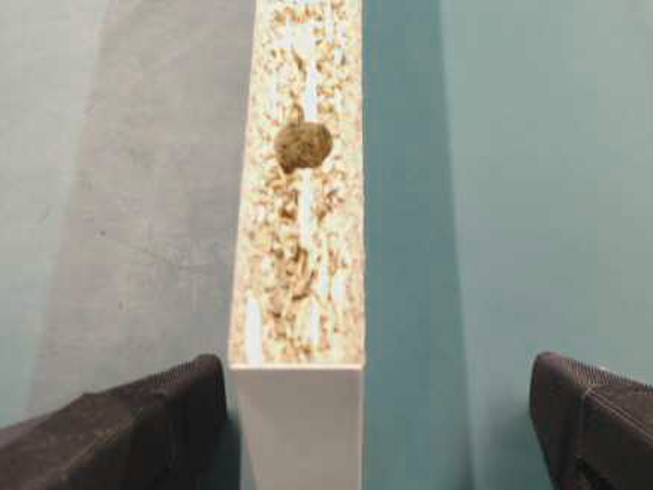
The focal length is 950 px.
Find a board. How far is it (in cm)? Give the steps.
Position in the image: (306, 300)
Edge pixels: (234, 268), (364, 268)
Apparent size = 364 − 234 = 130 px
Real size ≈ 1.6 cm
Depth = focal length × real size ÷ apparent size = 950 × 1.6 ÷ 130 = 11.7 cm
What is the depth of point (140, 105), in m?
0.210
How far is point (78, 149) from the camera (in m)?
0.204
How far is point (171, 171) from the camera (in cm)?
20.1
